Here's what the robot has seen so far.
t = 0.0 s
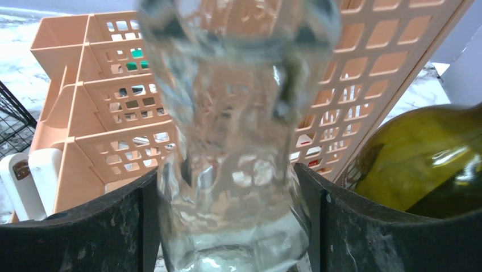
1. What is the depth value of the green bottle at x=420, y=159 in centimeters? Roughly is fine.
10 cm.
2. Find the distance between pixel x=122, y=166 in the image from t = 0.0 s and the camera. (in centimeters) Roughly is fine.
27 cm.
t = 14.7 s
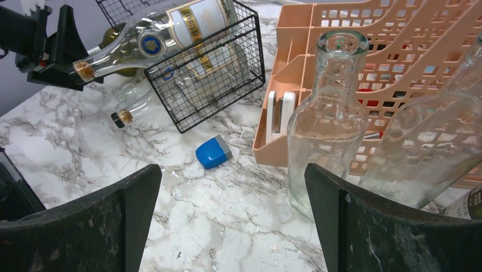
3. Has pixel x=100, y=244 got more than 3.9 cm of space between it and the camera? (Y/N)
Y.
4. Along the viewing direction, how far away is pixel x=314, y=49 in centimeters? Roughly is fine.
46 cm.
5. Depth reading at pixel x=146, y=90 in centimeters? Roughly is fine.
52 cm.
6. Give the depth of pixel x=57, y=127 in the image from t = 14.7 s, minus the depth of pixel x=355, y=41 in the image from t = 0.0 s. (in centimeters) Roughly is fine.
40 cm.
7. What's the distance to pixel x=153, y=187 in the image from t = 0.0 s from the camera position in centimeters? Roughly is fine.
12 cm.
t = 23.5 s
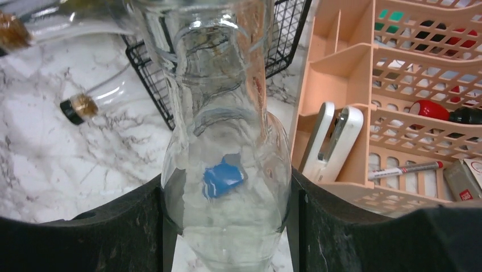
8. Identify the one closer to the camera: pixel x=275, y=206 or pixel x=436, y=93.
Pixel x=275, y=206.
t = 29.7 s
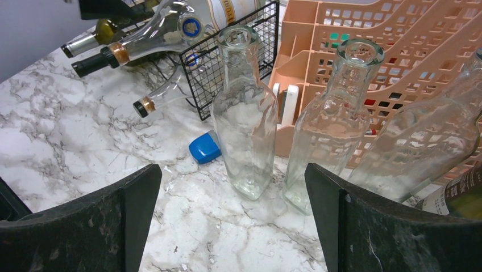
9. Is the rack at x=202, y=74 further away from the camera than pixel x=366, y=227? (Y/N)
Y.
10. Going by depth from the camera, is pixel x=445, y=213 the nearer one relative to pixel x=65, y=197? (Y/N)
Y.
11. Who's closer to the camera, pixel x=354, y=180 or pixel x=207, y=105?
Pixel x=354, y=180.
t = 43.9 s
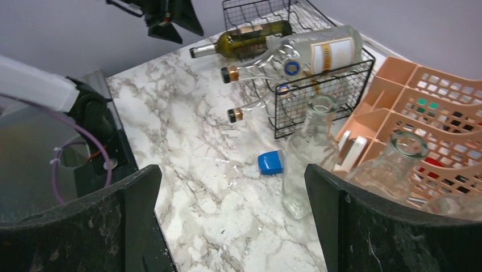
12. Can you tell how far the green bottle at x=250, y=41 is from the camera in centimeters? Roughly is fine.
67 cm.
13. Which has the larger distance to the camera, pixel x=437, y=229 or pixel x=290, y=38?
Pixel x=290, y=38.
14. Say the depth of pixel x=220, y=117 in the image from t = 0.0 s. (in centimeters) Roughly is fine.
9 cm.
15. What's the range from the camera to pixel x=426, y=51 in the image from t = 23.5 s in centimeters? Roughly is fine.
36 cm.
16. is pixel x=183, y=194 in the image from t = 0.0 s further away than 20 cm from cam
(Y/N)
N.
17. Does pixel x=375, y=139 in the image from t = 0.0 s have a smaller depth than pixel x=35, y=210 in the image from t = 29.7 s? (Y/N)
Y.
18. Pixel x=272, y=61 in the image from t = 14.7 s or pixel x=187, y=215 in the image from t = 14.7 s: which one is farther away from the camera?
Pixel x=272, y=61 in the image from t = 14.7 s.
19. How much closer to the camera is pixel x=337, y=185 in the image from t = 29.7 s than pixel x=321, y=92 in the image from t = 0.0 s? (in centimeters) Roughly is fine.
5 cm.
